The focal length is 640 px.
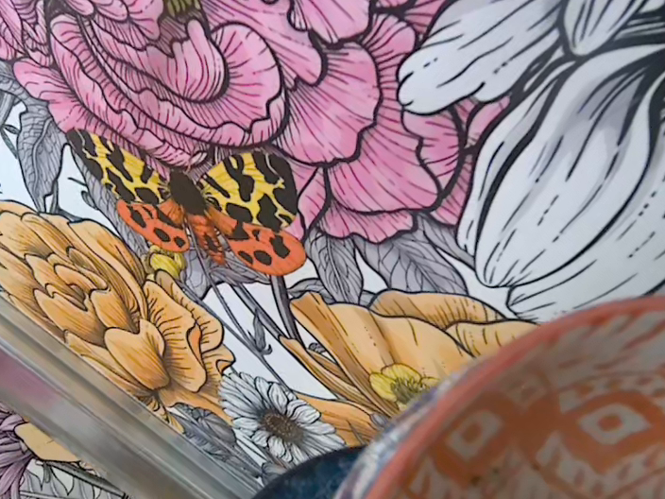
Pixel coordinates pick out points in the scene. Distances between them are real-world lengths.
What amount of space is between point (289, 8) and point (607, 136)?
0.12 meters

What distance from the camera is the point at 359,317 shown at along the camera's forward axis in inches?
14.01

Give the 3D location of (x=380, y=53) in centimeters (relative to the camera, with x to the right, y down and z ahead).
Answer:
(1.7, -6.5, 23.5)

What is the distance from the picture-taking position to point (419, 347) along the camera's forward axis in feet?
1.14

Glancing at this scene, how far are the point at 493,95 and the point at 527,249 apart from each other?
6.9cm

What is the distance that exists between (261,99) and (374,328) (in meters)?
0.14

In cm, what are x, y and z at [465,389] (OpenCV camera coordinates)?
(1.8, 1.9, 8.8)

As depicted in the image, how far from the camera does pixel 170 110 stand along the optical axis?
0.31 metres

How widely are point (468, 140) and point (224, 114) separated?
0.379ft

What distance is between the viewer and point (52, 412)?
0.765ft

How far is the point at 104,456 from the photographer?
238 millimetres

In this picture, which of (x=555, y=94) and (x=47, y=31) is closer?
(x=555, y=94)

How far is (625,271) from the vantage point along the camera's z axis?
0.820 ft

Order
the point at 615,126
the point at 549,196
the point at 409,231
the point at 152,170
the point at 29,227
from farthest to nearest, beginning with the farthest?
the point at 29,227 → the point at 152,170 → the point at 409,231 → the point at 549,196 → the point at 615,126

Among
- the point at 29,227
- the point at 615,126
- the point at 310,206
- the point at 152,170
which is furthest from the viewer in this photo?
the point at 29,227

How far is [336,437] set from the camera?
1.562ft

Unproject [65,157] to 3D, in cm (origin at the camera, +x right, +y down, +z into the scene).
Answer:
(-16.5, -5.2, 38.5)

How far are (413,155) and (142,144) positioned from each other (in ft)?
0.52

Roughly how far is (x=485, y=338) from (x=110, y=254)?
270 mm

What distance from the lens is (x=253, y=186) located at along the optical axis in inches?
12.63

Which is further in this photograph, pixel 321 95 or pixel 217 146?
pixel 217 146

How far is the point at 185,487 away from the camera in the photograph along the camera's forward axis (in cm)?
24.9

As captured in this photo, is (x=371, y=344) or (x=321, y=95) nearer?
(x=321, y=95)
